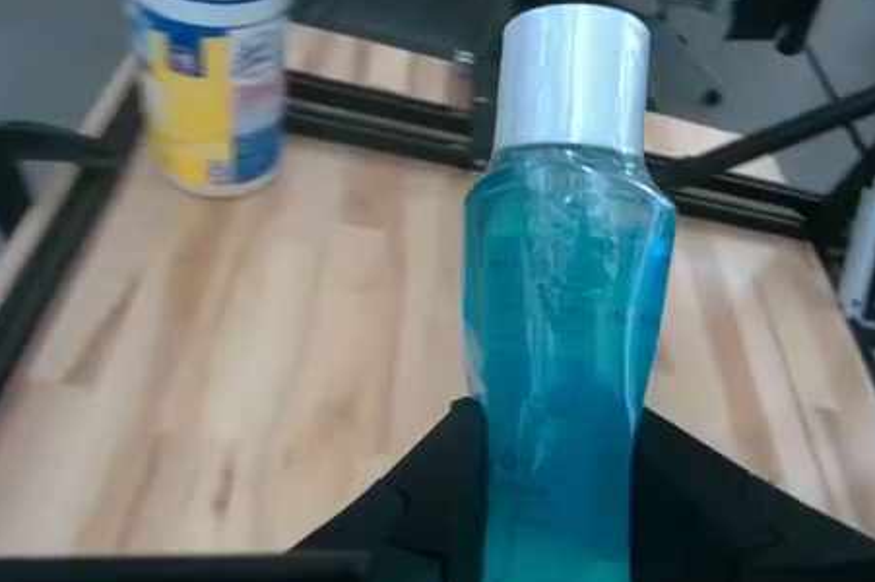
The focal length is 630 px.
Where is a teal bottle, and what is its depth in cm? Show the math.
Location: (565, 317)
Edges: (461, 325), (657, 332)
Size in pixels = √((657 − 461)² + (332 − 325)²) = 196 px
Real size ≈ 3.1 cm
Distance = focal length × real size ÷ size in pixels = 630 × 3.1 ÷ 196 = 10.0 cm
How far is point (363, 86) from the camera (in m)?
0.65
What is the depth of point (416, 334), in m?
0.51
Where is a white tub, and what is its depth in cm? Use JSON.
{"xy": [210, 64], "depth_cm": 43.4}
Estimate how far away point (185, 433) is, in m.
0.41
